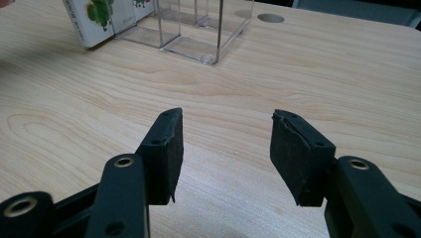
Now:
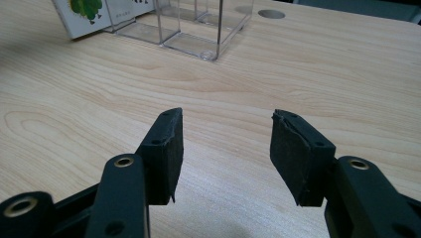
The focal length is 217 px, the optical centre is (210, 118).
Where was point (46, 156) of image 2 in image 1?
[48, 158]
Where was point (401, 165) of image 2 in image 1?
[398, 168]
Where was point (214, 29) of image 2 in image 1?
[215, 33]
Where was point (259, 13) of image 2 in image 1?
[259, 17]
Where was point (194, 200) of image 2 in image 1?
[194, 203]
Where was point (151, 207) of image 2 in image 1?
[151, 208]
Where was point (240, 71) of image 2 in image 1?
[240, 75]
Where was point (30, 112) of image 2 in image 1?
[32, 115]
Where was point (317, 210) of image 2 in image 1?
[315, 212]
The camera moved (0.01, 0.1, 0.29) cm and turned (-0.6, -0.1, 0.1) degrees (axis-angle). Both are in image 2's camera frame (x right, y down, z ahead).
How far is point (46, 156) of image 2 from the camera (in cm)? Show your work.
Same point in image 1: (48, 158)
Lens distortion: small
Corrected for the turn = (48, 158) rotated by (0.6, 0.1, -0.1) degrees = (49, 156)
Parallax in x = 49 − 46 = 3 px, too small to triangulate
Depth ≈ 15.9 cm
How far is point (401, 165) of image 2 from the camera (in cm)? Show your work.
Same point in image 1: (398, 168)
Lens distortion: small
Corrected for the turn = (398, 168) rotated by (0.6, 0.1, -0.1) degrees = (398, 165)
Parallax in x = 398 − 401 = -3 px, too small to triangulate
Depth ≈ 16.3 cm
